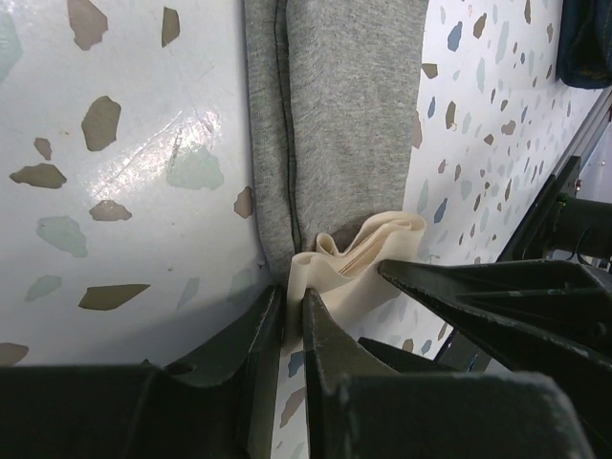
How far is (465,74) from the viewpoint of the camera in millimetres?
224

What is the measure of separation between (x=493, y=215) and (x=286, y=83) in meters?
0.26

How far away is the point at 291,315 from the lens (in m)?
0.15

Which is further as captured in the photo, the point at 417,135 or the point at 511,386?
the point at 417,135

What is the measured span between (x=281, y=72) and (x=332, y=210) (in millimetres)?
56

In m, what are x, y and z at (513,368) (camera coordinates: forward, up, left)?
(0.118, -0.044, -0.064)

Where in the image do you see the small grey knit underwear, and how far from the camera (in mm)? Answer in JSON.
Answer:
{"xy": [343, 115], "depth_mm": 145}

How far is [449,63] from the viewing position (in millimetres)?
209

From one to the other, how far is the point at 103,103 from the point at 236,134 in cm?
4.0

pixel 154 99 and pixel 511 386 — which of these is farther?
pixel 154 99

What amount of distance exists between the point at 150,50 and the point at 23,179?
4.5 centimetres

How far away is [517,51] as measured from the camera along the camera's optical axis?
0.27 m

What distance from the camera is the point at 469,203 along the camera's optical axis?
0.28 m

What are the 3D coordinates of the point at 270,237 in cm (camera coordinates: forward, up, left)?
(13.8, -0.2, 1.6)

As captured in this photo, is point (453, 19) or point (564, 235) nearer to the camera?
point (453, 19)

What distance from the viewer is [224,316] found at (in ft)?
0.45

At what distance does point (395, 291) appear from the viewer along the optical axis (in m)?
0.19

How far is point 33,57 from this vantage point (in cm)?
8.1

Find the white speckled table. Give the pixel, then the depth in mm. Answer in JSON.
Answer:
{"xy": [114, 190], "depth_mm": 100}
